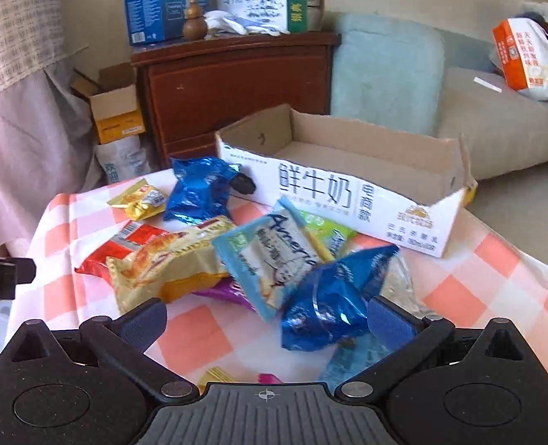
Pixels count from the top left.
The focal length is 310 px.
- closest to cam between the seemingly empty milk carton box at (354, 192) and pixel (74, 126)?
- The seemingly empty milk carton box at (354, 192)
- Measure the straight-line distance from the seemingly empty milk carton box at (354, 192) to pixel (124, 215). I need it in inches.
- Roughly 11.2 inches
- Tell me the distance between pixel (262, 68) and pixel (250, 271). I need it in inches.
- Roughly 22.3 inches
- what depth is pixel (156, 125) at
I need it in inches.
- Roughly 24.8 inches
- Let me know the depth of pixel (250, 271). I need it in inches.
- Roughly 8.7 inches
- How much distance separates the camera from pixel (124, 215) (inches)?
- Roughly 14.5 inches
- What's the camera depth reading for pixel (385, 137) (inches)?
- Roughly 17.1 inches
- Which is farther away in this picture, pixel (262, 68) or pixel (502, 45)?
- Pixel (502, 45)
